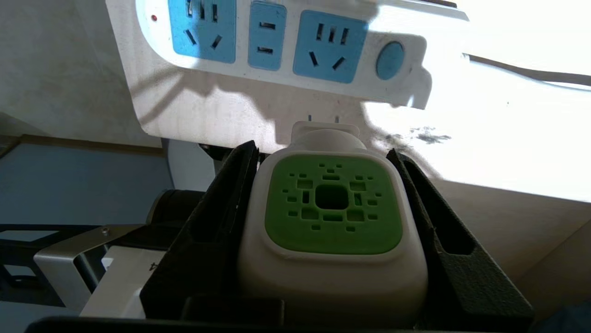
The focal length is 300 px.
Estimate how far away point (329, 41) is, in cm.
18.4
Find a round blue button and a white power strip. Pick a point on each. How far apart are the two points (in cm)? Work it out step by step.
Round blue button: at (390, 57), depth: about 18.9 cm
White power strip: at (423, 26), depth: about 17.8 cm
Difference across the image: about 2.2 cm
Depth difference = 18.9 - 17.8 = 1.1 cm
Total distance = sqrt(difference across the image^2 + depth difference^2) = sqrt(2.2^2 + 1.1^2) = 2.5 cm
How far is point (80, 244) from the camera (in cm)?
38.6
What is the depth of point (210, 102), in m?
0.230
